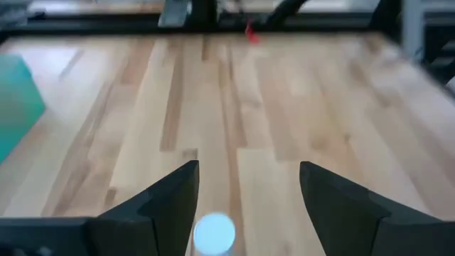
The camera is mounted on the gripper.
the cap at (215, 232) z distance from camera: 140 mm.
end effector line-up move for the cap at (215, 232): Left by 19 mm, down by 52 mm.
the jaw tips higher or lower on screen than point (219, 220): Higher.
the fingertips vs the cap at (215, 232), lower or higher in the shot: Higher.
